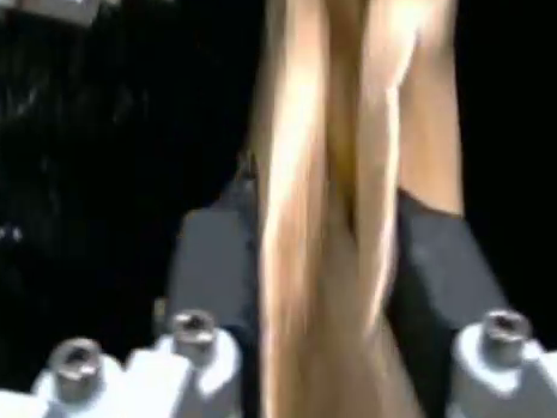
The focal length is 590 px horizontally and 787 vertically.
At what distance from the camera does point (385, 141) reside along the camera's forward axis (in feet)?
0.376

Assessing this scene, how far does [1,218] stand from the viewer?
0.177 metres

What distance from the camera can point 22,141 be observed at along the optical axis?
0.184 m

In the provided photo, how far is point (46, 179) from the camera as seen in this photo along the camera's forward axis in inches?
7.59
